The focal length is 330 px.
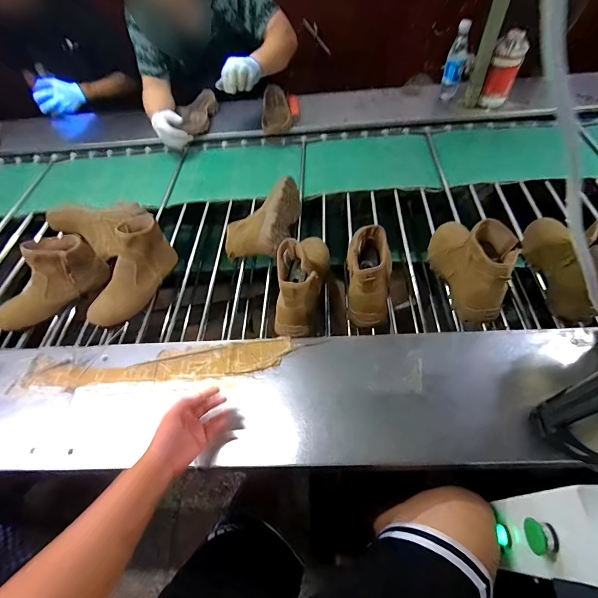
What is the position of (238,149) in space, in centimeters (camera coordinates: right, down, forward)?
(-20.4, -51.0, 115.6)

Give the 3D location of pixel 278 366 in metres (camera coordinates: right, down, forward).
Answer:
(-0.037, 0.132, 0.630)

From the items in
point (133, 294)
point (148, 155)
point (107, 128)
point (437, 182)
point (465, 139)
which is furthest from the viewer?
point (107, 128)

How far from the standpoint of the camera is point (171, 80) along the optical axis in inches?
48.48

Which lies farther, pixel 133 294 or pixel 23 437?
pixel 133 294

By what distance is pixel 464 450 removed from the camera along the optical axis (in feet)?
1.817

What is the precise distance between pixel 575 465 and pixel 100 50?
1.973 metres

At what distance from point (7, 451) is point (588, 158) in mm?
1605

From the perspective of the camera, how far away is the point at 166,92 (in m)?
1.246

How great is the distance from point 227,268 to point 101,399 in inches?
27.08

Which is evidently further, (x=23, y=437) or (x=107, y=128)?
(x=107, y=128)

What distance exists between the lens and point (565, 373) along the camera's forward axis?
0.579m

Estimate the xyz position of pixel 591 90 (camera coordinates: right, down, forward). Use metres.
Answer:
(0.982, -0.693, 1.085)

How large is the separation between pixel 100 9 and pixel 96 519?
67.27 inches

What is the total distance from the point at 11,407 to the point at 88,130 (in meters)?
1.216

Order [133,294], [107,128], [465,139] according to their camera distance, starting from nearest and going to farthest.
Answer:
1. [133,294]
2. [465,139]
3. [107,128]

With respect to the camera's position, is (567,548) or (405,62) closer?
(567,548)

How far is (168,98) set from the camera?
4.130 feet

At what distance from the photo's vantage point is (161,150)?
1184 mm

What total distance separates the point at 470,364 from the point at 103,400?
705 mm

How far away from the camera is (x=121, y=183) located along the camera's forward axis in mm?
1157

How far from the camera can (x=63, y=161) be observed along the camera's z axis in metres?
1.214

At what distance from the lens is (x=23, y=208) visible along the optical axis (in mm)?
1077
